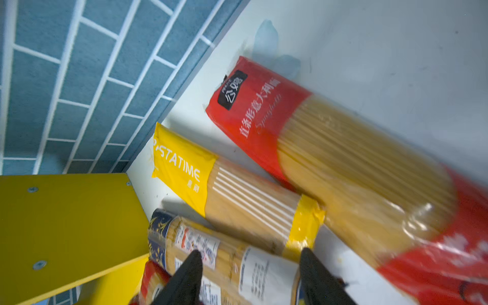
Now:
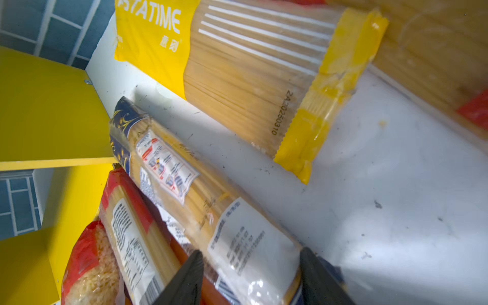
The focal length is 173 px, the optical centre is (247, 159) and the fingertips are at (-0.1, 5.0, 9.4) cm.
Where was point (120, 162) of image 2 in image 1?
[157, 258]
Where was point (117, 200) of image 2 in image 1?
[154, 286]
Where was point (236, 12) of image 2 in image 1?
[236, 183]
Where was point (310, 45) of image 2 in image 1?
[282, 219]
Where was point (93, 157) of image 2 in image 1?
[129, 259]
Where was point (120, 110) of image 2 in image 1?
[157, 217]
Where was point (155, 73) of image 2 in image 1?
[183, 198]
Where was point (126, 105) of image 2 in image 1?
[161, 213]
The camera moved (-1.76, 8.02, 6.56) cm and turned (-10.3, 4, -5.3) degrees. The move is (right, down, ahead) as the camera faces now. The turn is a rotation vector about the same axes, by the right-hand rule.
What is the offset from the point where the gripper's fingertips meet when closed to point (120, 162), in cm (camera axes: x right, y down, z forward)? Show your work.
Same point in image 1: (157, 258)
Lens distortion: small, but non-square pixels can throw off triangulation
Estimated depth ≈ 18.9 cm
Right of the camera = (x − centre x) × depth / focal length = (120 − 247) × 18.9 / 173 = -13.9 cm
Down from the camera = (y − centre y) × depth / focal length = (162 − 159) × 18.9 / 173 = 0.3 cm
From the fingertips = (right, down, depth) − fingertips = (-13.9, 0.3, 18.9) − (-0.1, 5.0, 9.4) = (-13.8, -4.7, 9.5) cm
Would the fingertips close on that exact spot? no
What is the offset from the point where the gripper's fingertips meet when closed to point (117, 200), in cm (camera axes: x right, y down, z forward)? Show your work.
Same point in image 1: (154, 286)
Lens distortion: small, but non-square pixels can throw off triangulation
Estimated depth ≈ 20.1 cm
Right of the camera ≈ -15.3 cm
Down from the camera ≈ 4.4 cm
From the fingertips = (right, down, depth) − fingertips = (-15.3, 4.4, 20.1) − (-0.1, 5.0, 9.4) = (-15.2, -0.6, 10.7) cm
Would the fingertips close on that exact spot? no
